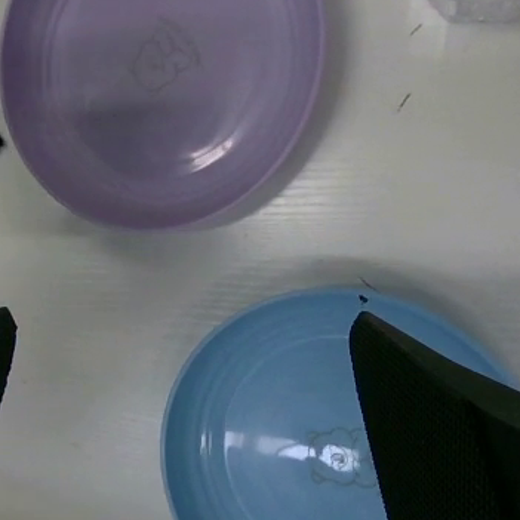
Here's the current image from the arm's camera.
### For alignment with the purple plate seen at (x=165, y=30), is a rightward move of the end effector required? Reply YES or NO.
NO

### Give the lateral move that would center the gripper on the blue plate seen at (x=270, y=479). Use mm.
right by 44

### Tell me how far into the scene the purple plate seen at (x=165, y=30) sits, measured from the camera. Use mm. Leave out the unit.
342

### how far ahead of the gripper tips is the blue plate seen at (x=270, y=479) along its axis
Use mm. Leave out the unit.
33

